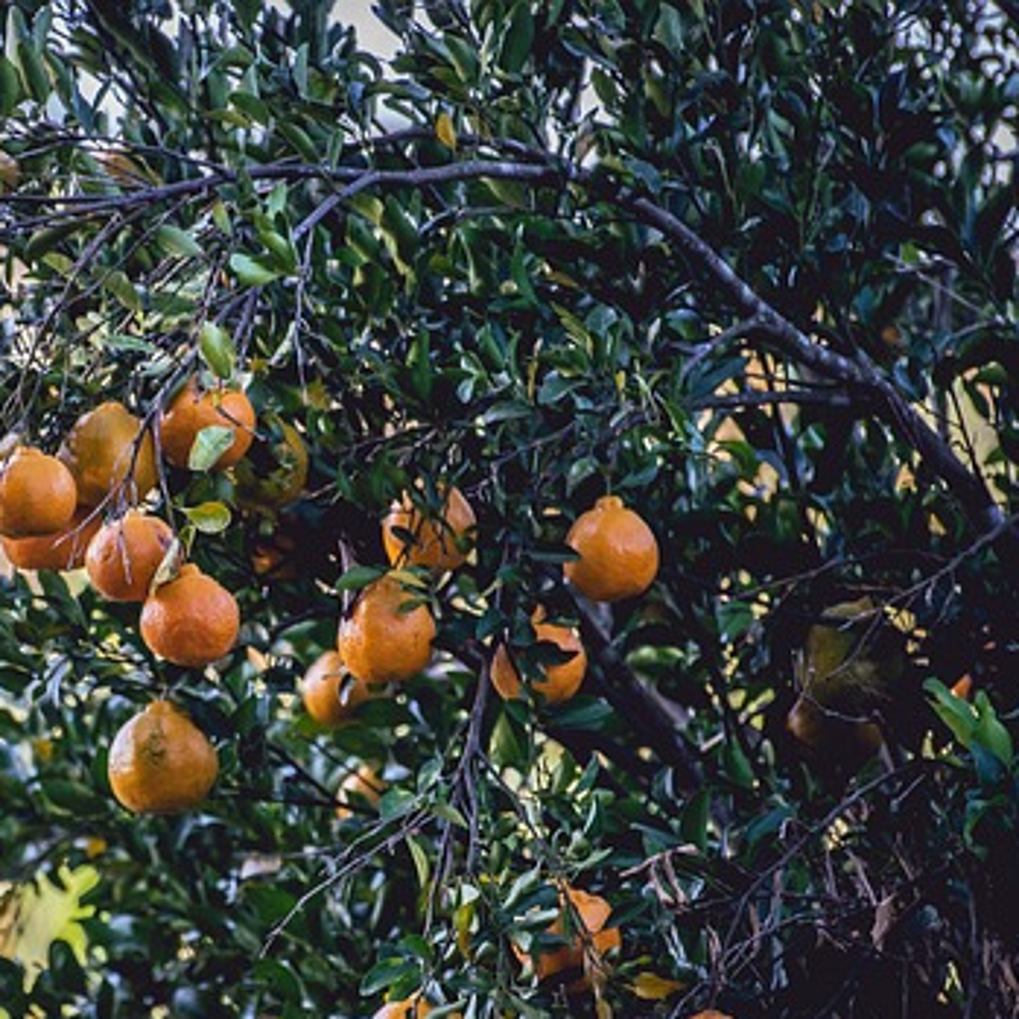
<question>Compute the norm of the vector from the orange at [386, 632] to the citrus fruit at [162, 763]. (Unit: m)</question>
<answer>0.180</answer>
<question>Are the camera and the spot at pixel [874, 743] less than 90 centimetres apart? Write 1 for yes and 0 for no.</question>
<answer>0</answer>
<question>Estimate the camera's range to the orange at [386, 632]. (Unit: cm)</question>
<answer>190.6</answer>
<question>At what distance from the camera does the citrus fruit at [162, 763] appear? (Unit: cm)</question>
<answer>196.5</answer>
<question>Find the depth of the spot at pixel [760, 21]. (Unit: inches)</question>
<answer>80.5</answer>
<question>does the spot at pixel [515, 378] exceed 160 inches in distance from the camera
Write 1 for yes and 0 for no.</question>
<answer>0</answer>
